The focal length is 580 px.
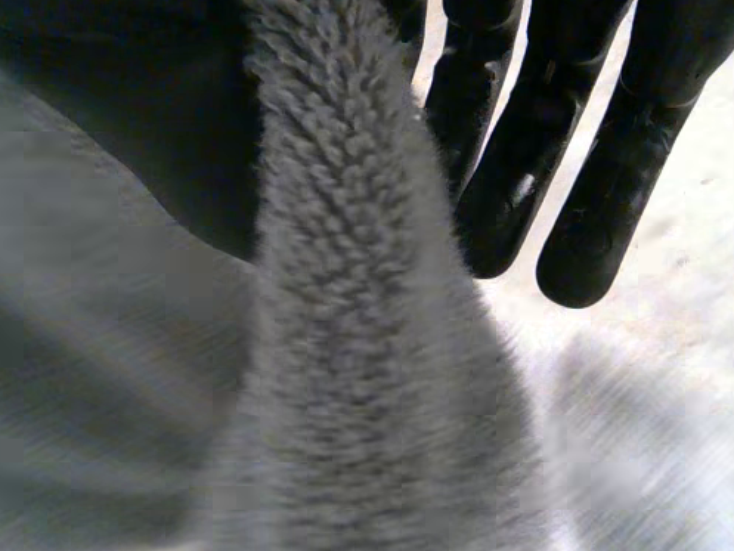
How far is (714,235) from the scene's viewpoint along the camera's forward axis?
624 mm

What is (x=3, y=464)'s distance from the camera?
576 mm

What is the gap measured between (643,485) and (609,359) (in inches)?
4.79

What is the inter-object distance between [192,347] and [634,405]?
44.9 centimetres

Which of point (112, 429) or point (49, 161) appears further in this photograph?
point (49, 161)

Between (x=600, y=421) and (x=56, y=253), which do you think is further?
(x=56, y=253)

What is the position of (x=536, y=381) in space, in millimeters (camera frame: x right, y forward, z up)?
(167, 560, -104)

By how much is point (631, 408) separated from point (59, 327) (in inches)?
23.65

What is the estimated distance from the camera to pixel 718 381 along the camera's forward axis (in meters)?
0.55

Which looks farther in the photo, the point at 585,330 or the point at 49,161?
the point at 49,161

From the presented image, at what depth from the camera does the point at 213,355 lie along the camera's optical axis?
24.10 inches

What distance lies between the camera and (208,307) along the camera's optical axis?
0.64 meters

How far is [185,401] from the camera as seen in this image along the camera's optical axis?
59.0 centimetres

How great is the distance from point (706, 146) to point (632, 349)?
0.961 feet

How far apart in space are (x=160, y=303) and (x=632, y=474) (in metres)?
0.51

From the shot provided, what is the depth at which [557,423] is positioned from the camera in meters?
0.54

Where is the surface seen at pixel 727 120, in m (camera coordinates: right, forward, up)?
(0.447, 0.700, 0.193)

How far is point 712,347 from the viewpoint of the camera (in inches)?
22.14

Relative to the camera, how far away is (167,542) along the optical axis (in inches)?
20.74

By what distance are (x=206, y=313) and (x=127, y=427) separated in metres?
0.14

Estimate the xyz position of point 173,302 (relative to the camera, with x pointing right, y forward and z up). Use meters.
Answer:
(-0.211, 0.648, -0.029)
